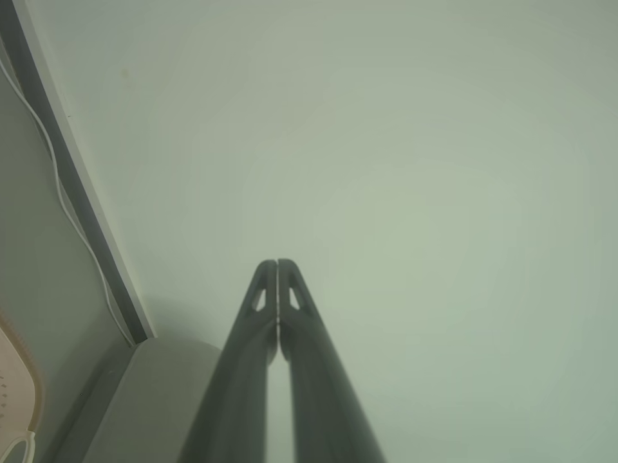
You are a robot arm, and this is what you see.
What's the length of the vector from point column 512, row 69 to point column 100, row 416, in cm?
102.1cm
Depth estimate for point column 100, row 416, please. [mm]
568mm
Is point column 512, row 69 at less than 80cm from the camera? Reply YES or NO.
YES
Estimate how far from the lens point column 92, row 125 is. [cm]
60.1cm
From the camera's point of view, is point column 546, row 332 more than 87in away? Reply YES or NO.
NO
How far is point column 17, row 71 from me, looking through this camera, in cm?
53.1cm
